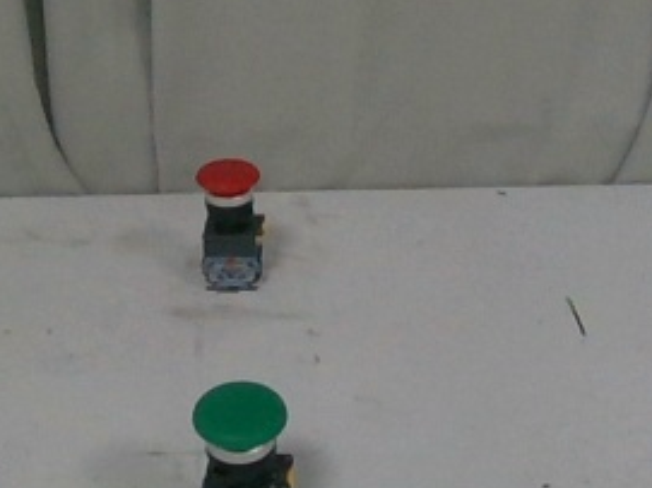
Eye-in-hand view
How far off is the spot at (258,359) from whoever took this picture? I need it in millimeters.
542 mm
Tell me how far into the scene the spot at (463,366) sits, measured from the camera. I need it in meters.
0.538 m
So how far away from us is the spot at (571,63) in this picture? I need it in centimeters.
65.6 cm
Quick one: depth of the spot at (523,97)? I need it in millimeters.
669 mm
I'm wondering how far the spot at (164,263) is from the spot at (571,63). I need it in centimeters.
30.4 cm
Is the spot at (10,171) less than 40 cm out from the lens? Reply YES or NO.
NO
